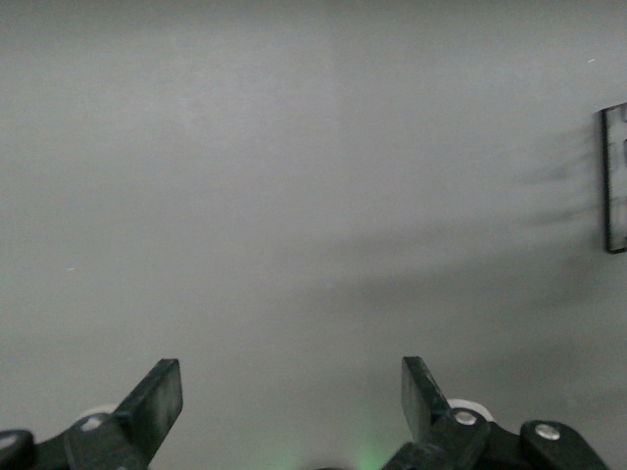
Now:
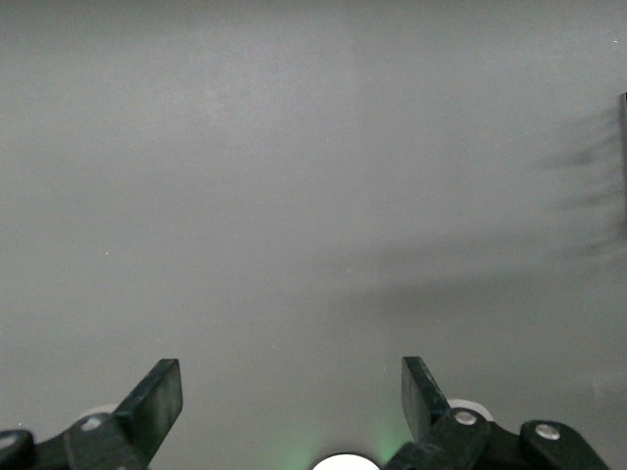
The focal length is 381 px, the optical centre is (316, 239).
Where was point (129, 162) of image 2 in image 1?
[96, 172]
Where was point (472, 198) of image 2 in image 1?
[452, 212]
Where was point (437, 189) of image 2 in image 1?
[418, 203]
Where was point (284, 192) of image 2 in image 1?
[262, 205]
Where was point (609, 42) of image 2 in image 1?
[585, 61]
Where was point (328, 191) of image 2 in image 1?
[308, 204]
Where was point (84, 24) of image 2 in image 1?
[42, 23]
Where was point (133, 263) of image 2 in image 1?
[101, 279]
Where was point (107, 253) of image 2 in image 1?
[71, 268]
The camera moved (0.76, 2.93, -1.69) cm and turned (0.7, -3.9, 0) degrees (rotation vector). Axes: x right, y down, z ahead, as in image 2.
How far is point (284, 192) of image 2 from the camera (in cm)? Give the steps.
Match in image 1: (262, 205)
Lens distortion: small
With the camera's turn undone = (262, 205) rotated by (-0.7, 3.9, 0) degrees = (288, 210)
Shift in y = 210 - 192 = 18 px
Pixels from centre = 210 - 239 = -29 px
Depth = (focal length * move down - pixels from centre * move ahead) / shift = (381 * 2.93 - (-29) * (-1.69)) / 18 = (1116.33 - 49.01) / 18 = 1067.32 / 18 = 59.3 cm
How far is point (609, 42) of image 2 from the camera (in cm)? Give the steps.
Match in image 1: (585, 61)
Lens distortion: small
With the camera's turn undone = (585, 61) rotated by (-0.7, 3.9, 0) degrees = (624, 57)
Shift in x = 624 - 609 = 15 px
Pixels from centre = 624 - 316 = 308 px
Depth = (focal length * move right - pixels from centre * move ahead) / shift = (381 * 0.76 - 308 * (-1.69)) / 15 = (289.56 - (-520.52)) / 15 = 810.08 / 15 = 54.0 cm
